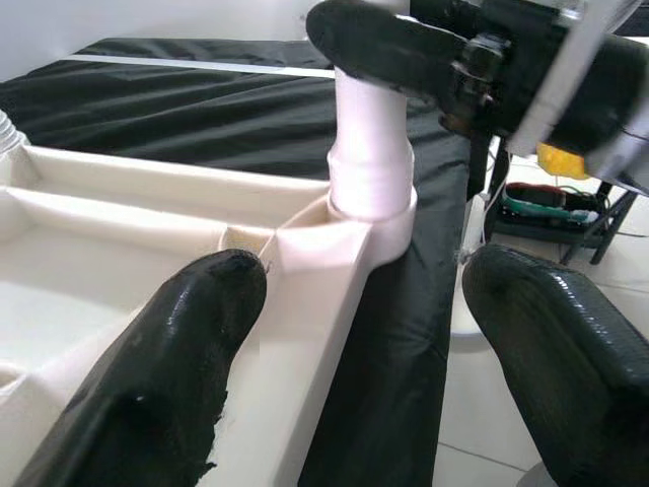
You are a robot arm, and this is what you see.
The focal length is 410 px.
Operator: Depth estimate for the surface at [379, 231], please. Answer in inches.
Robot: 10.0
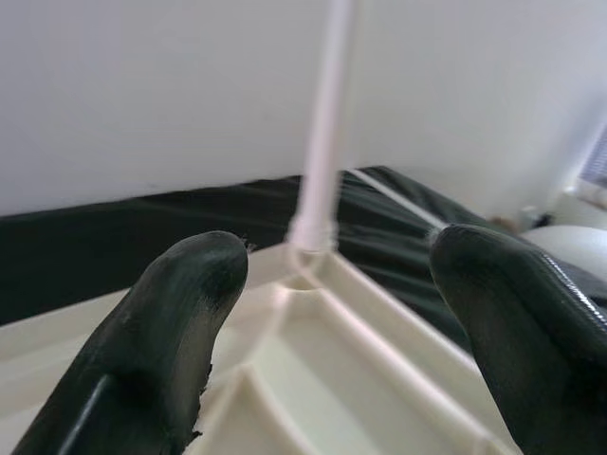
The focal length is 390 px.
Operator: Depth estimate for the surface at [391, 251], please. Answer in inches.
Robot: 21.4
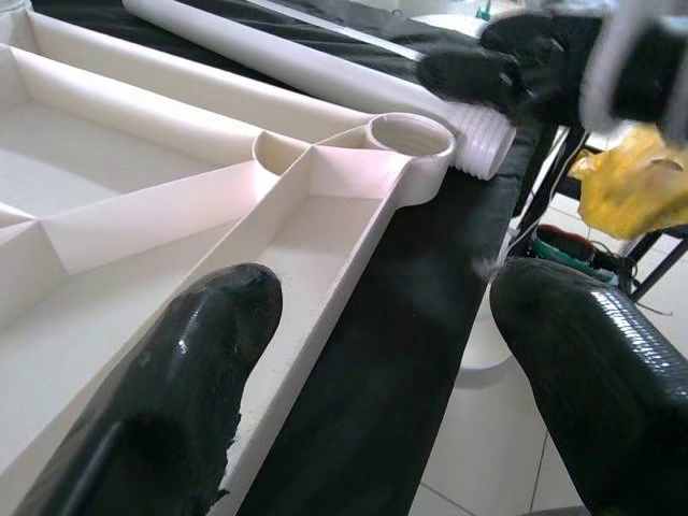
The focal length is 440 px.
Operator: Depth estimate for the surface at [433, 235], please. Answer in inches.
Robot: 10.0
